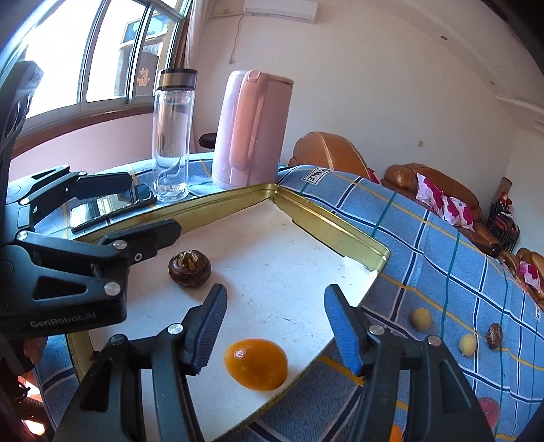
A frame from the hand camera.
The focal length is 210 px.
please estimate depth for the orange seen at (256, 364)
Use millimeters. 104 millimetres
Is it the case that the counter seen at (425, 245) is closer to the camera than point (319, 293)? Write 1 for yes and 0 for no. 0
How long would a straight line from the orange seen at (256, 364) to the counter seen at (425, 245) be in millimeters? 326 millimetres
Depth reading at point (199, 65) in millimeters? 1712 millimetres
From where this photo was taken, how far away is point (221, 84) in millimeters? 1876 millimetres
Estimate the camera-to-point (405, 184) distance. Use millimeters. 2017 millimetres
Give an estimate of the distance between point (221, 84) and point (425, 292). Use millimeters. 2565 millimetres
